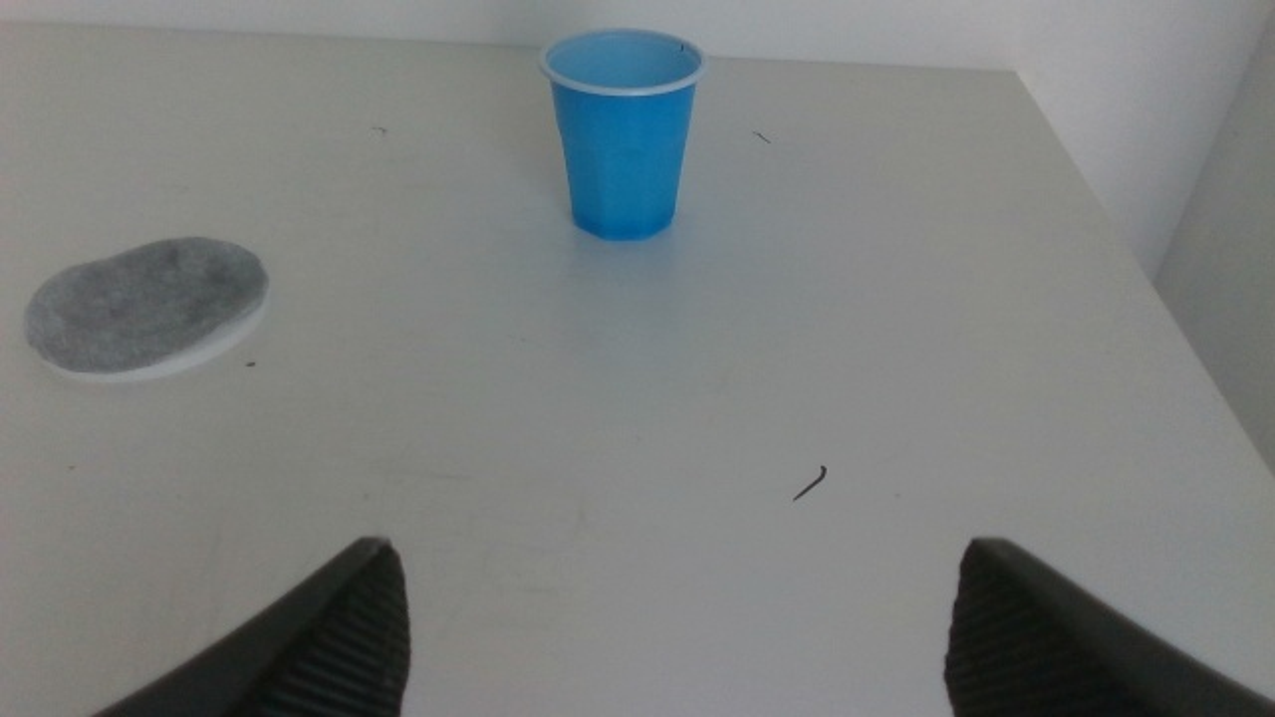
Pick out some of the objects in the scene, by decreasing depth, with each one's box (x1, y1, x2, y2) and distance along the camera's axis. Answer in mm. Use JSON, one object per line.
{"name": "blue plastic cup", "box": [540, 30, 705, 239], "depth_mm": 373}
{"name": "gray oval sponge", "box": [26, 237, 269, 376], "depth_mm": 372}

